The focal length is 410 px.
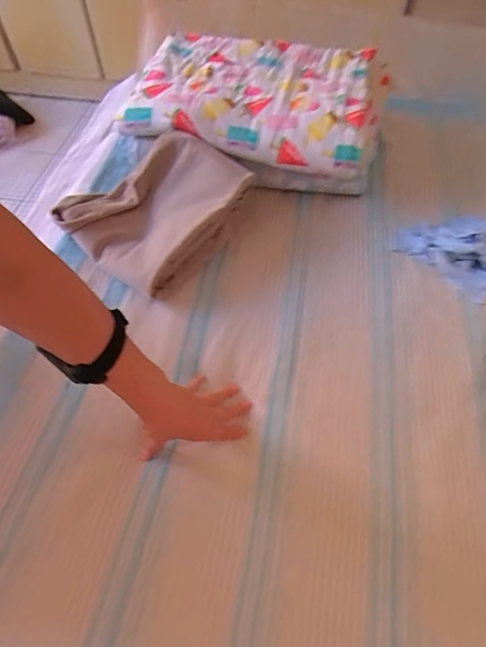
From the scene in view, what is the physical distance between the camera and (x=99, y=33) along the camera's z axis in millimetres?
1625

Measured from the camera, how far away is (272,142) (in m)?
0.775

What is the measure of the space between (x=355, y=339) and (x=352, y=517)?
278 millimetres

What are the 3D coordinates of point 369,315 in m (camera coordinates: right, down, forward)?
(0.217, -0.014, 0.697)

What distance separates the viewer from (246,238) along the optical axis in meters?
0.796

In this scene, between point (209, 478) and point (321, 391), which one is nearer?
point (209, 478)

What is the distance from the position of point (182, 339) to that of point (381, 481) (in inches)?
14.45

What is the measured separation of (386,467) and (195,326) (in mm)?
364

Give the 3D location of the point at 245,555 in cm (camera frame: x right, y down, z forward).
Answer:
(0.3, 28.9, 50.6)

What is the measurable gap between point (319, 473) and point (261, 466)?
0.078 meters

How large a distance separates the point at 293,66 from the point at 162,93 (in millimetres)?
278

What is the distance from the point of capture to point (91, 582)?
47.9 cm

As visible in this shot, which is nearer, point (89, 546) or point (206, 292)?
point (89, 546)

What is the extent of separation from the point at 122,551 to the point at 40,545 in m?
0.096

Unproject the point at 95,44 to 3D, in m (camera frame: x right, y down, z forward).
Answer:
(-0.603, -1.142, 1.664)

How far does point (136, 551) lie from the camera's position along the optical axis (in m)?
0.504

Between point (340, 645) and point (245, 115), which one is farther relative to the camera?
point (245, 115)

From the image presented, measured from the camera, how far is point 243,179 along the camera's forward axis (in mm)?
749

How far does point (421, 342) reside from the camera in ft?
2.182

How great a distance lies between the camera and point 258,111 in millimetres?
788

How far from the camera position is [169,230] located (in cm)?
75.9

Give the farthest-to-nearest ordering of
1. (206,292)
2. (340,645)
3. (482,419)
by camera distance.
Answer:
(206,292) > (482,419) > (340,645)

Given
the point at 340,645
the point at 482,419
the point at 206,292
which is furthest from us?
the point at 206,292
